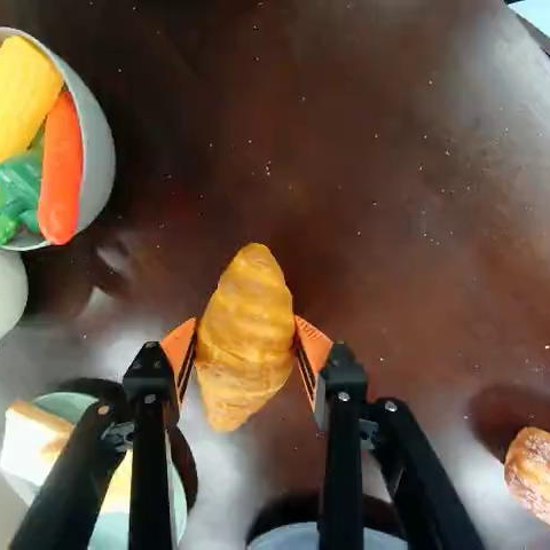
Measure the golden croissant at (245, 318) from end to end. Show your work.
Actual size ≈ 12.2 cm
Opposite edges: (241, 424), (248, 244)
Apparent size = √((248 - 241)² + (424 - 244)²) = 180 px
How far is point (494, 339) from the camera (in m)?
0.217
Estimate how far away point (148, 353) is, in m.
0.138
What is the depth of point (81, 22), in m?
0.236
